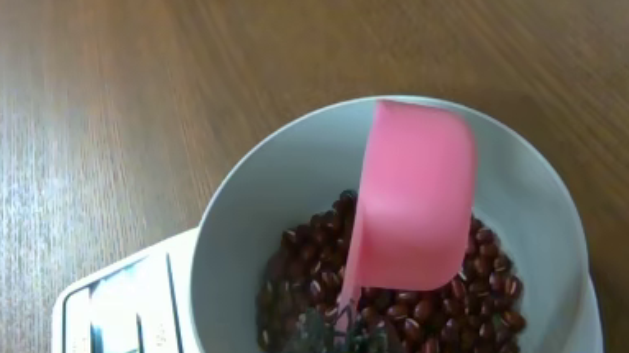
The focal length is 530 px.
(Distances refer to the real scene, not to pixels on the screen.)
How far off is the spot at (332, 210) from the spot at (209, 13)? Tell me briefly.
About 0.235 m apart.
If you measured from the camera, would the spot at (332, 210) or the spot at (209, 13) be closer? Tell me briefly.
The spot at (332, 210) sits closer.
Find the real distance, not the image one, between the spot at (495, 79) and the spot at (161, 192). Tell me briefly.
About 0.200 m.
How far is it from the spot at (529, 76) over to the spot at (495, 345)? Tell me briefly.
It's about 0.179 m.
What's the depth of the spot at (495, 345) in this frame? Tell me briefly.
Somewhere near 0.175 m.
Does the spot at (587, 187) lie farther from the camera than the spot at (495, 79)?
No.
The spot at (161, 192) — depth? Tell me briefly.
Looks like 0.305 m.
